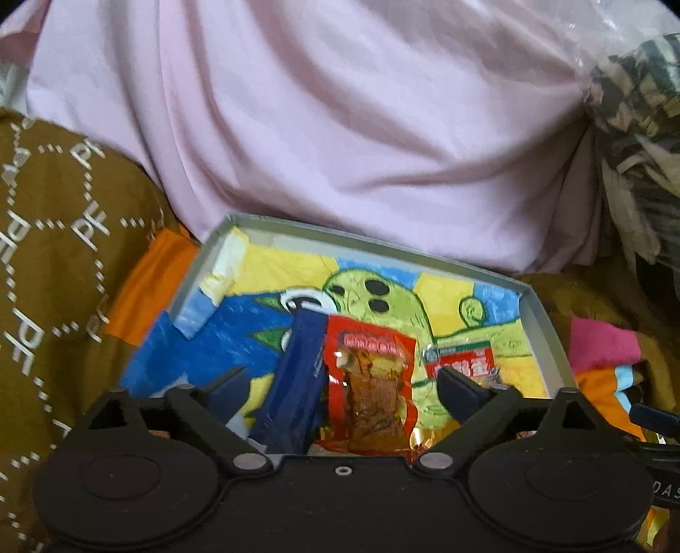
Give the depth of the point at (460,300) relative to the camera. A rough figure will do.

Roughly 32 cm

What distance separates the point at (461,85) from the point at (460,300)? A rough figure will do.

Roughly 26 cm

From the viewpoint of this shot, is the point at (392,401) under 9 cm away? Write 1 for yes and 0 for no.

0

